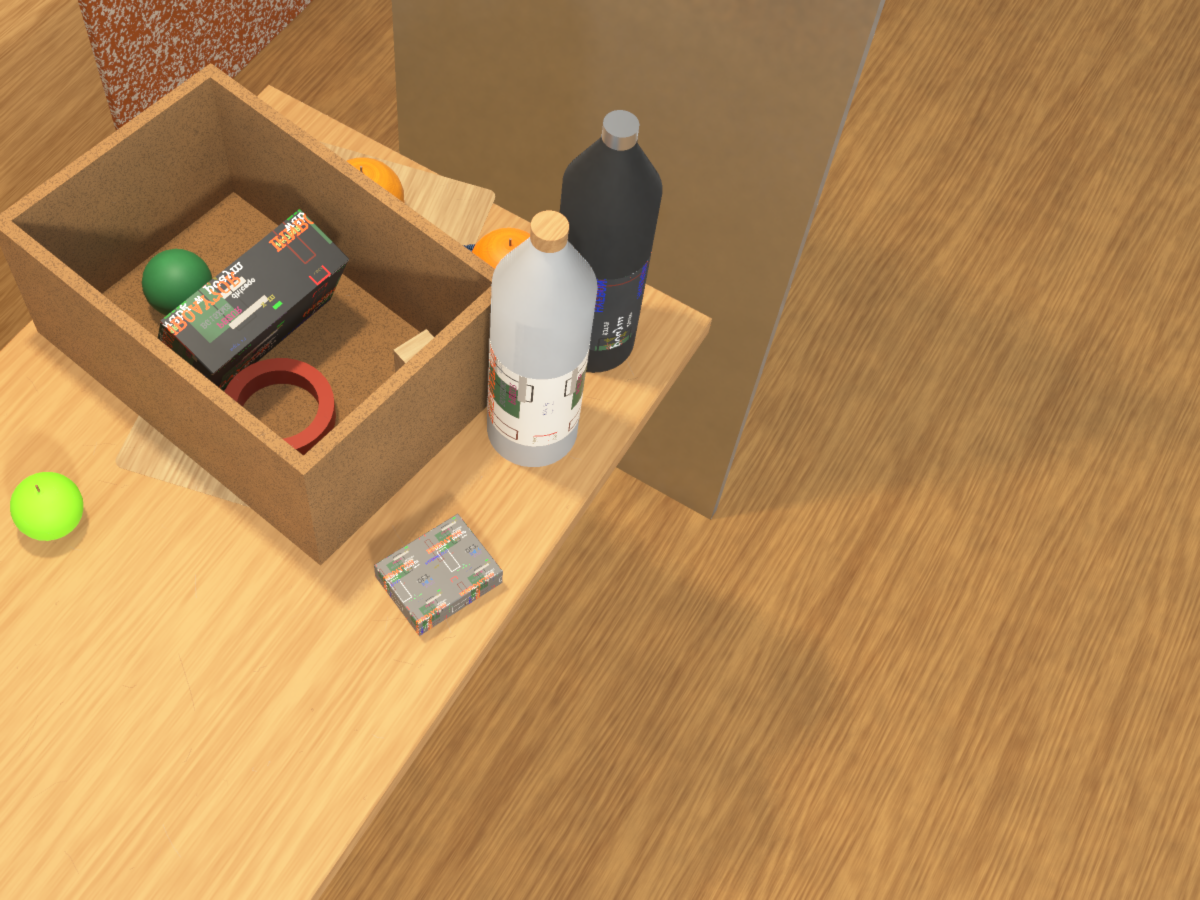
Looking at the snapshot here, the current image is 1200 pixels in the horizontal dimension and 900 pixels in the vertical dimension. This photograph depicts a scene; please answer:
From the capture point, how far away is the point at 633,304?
1380mm

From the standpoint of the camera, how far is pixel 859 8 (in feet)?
4.676

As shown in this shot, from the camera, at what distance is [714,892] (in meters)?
2.053

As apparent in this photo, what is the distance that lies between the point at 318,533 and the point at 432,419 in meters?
0.148

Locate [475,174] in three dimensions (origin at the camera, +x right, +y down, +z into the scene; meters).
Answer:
(-0.168, -0.371, 1.973)

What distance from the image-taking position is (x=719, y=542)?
2.329 metres

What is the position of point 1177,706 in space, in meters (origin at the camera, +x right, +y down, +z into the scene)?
(0.888, 0.394, 2.254)

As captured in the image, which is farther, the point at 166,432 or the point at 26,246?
the point at 166,432

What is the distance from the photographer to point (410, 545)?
131.7 centimetres

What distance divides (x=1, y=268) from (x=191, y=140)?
1.795 feet

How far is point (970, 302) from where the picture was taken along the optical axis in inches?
102.77

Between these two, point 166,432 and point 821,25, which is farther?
point 821,25

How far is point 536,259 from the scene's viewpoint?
1167mm

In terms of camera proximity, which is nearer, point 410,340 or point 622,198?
point 622,198

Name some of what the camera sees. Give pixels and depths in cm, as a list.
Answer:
- bottle (539, 345): 121.9 cm

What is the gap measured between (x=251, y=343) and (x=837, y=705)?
1205 millimetres

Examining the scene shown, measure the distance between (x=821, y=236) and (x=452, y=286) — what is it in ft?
4.705

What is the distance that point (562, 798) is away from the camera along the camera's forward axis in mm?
2102
